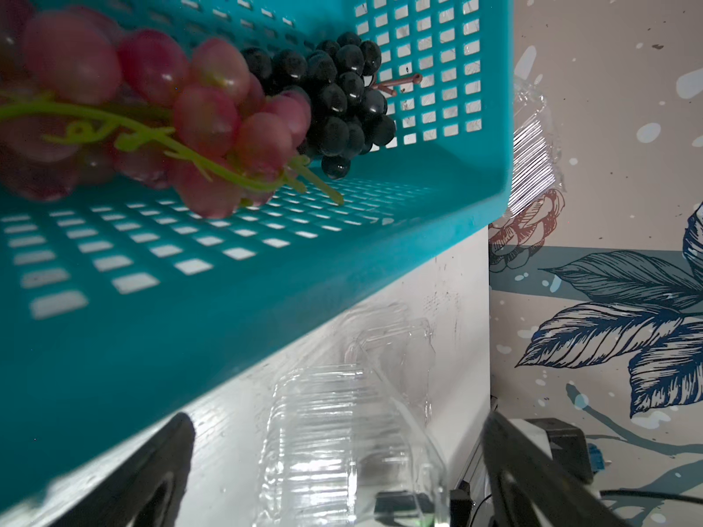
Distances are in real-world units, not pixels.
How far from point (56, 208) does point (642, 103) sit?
24.58 inches

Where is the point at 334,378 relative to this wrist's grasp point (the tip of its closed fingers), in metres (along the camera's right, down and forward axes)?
(-0.009, 0.035, 0.135)

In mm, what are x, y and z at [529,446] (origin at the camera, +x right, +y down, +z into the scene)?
(46, 44, 80)

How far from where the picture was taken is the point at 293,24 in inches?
7.02

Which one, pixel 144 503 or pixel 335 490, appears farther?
pixel 335 490

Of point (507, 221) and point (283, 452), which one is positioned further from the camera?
point (507, 221)

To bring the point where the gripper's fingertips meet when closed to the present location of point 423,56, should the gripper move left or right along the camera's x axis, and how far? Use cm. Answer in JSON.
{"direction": "right", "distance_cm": 5.2}

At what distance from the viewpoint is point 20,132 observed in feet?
0.215

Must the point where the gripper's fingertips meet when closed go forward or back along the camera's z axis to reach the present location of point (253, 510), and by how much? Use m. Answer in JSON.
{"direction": "forward", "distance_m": 0.082}

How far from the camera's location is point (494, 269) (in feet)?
1.957

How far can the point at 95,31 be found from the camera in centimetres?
6.8

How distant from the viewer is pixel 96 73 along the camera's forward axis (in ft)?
0.221

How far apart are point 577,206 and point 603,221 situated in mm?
38

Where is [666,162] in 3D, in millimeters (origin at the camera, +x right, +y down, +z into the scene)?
(421, -128, 418)

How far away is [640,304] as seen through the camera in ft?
1.517

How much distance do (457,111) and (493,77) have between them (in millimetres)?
25

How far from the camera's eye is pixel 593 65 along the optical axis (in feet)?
1.472

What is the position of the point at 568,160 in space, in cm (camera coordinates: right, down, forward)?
(34.3, -15.4, 48.8)

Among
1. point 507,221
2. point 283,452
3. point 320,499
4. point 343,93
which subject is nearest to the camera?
point 343,93

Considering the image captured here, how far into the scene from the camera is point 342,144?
0.153 m

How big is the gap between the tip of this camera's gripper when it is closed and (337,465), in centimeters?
17.6

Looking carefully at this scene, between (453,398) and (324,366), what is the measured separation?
292 mm

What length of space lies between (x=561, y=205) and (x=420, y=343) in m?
0.355

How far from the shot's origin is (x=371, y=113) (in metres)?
0.182

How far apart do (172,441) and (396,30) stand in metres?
0.240

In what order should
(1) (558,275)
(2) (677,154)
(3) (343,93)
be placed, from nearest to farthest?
(3) (343,93) < (2) (677,154) < (1) (558,275)
